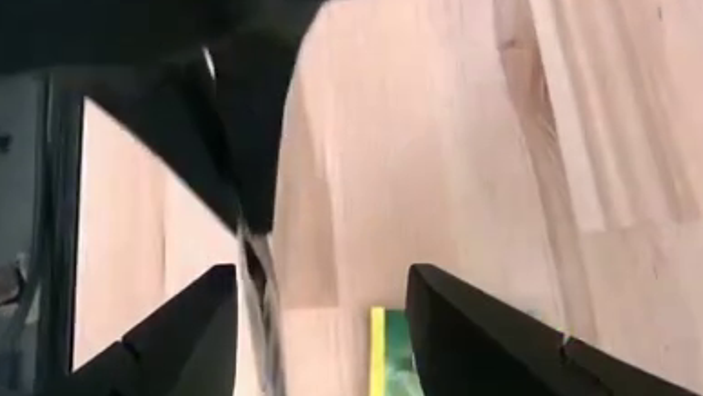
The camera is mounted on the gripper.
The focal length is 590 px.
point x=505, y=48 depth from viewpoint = 25.4 centimeters.
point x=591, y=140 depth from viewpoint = 23.6 centimeters.
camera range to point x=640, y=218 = 22.6 centimeters.
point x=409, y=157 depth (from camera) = 25.2 centimeters.
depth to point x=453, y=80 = 25.6 centimeters.
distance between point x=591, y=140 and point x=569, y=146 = 0.8 centimeters.
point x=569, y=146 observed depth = 23.8 centimeters.
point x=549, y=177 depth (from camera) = 23.7 centimeters.
